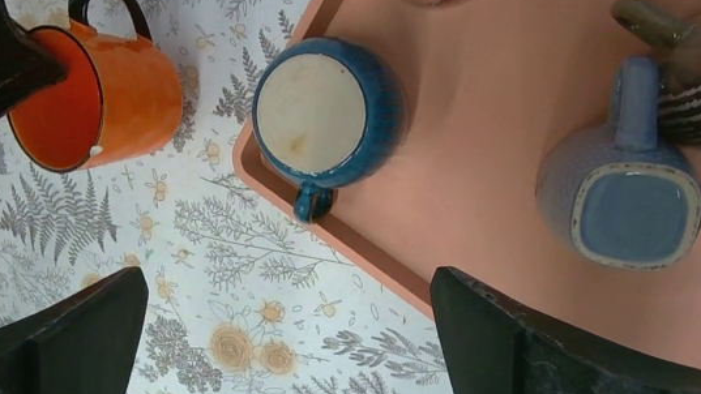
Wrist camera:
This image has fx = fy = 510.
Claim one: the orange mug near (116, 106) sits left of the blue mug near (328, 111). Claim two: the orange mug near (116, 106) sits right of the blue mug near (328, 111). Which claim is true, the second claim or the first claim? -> the first claim
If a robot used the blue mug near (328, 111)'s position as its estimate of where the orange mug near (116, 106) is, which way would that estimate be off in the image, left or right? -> right
